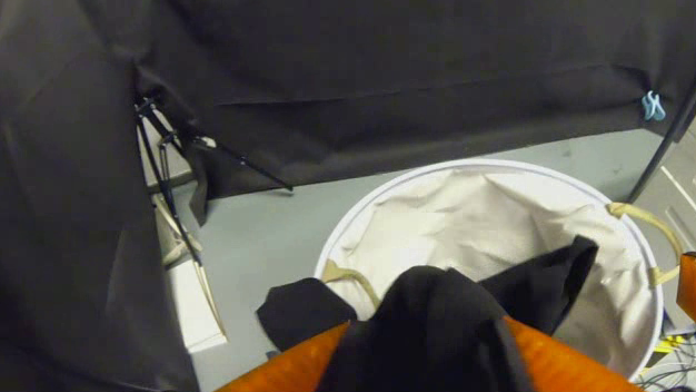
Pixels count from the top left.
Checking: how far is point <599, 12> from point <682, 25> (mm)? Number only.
316
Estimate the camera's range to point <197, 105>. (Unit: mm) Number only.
811
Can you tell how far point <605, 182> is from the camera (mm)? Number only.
931
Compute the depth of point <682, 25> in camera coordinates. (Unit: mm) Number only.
542
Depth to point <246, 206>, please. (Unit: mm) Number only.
1076
